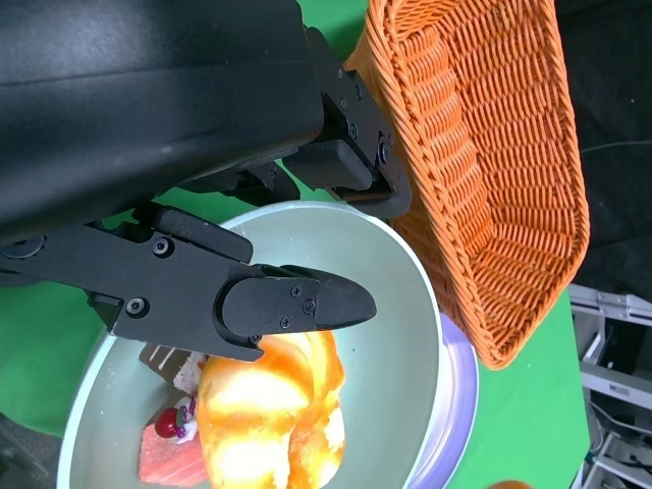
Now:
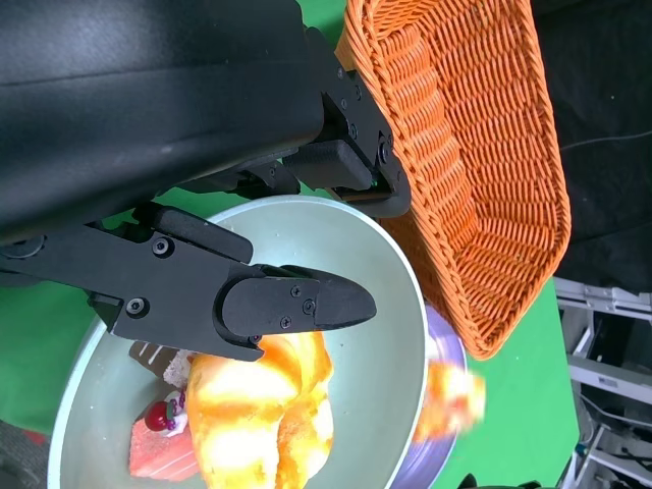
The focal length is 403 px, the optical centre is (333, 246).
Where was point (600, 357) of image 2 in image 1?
[611, 363]
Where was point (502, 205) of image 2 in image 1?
[519, 211]
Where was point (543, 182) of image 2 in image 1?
[562, 189]
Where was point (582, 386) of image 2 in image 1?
[591, 393]
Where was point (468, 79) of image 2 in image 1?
[487, 82]
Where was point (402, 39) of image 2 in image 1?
[421, 40]
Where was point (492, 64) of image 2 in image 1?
[513, 67]
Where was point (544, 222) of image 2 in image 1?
[562, 229]
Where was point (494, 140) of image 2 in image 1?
[512, 144]
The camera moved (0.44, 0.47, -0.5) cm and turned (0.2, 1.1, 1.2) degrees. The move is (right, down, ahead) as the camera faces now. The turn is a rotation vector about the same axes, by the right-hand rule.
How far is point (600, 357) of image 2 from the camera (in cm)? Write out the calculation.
Same point in image 1: (611, 363)
Lens distortion: small
Corrected for the turn = (611, 363) rotated by (-0.2, -1.1, -1.2) degrees = (602, 357)
Shift in x = 602 - 600 = 2 px, too small to triangulate
Estimated depth ≈ 153.2 cm
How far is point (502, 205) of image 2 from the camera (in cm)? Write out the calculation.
Same point in image 1: (519, 211)
Lens distortion: small
Corrected for the turn = (519, 211) rotated by (-0.2, -1.1, -1.2) degrees = (509, 209)
Shift in x = 509 - 502 = 7 px, too small to triangulate
Estimated depth ≈ 41.6 cm
